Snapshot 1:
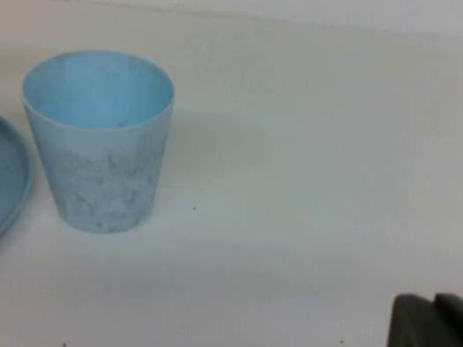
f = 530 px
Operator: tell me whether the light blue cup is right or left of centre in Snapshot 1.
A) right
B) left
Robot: B) left
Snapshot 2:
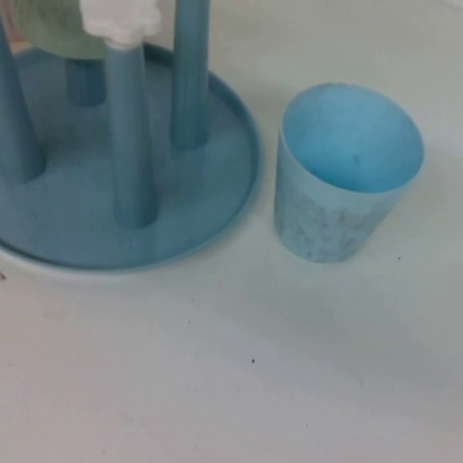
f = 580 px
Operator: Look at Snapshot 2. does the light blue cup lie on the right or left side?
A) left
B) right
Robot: B) right
